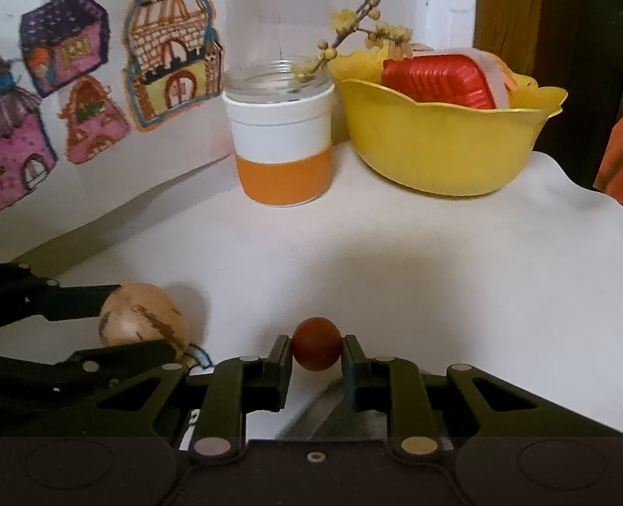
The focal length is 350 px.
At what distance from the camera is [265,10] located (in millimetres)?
240

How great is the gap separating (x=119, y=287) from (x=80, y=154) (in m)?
0.107

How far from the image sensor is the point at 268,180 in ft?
0.868

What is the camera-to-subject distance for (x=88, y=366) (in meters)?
0.117

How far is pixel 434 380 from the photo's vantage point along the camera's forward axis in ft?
0.281

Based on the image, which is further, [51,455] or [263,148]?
[263,148]

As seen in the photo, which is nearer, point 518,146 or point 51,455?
point 51,455

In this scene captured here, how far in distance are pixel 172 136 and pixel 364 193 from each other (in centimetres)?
16.5

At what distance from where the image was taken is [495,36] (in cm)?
30.2

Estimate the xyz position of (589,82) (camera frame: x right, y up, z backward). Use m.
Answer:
(0.436, 0.274, -0.378)

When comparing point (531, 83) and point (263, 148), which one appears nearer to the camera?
point (263, 148)

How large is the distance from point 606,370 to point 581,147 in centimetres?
47.4

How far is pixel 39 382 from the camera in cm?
9.4

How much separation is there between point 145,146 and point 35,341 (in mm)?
165

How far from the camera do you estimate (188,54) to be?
22.1cm

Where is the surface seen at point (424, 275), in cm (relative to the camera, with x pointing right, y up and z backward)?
(7.4, -1.5, -22.5)

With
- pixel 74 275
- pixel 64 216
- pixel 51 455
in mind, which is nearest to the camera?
pixel 51 455

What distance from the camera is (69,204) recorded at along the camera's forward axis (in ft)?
0.684

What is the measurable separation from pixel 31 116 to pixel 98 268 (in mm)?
128

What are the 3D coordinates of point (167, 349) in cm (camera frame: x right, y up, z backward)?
(-7.0, -4.6, -15.7)

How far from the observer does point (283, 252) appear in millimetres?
246

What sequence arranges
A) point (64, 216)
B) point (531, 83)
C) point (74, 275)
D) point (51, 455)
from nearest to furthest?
point (51, 455) → point (64, 216) → point (74, 275) → point (531, 83)

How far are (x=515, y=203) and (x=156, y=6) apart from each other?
13.04 inches
